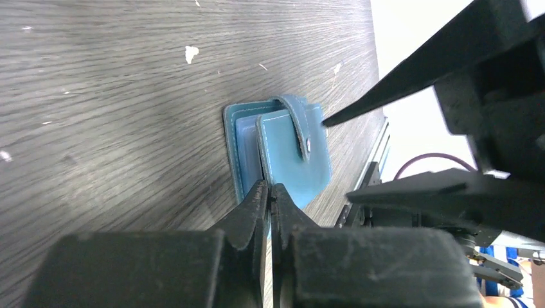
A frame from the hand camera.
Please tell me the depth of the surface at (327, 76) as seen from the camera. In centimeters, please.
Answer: From the viewpoint of this photo, the surface at (327, 76) is 29.8 centimeters away.
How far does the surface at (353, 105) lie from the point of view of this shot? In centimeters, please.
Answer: The depth of the surface at (353, 105) is 17.1 centimeters.
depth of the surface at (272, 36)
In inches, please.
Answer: Seen from the camera, the surface at (272, 36) lies at a depth of 7.9 inches.
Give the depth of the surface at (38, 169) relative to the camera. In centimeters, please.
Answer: The surface at (38, 169) sits 8.0 centimeters from the camera.
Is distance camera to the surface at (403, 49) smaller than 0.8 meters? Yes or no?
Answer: yes
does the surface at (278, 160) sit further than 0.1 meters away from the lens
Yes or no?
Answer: yes
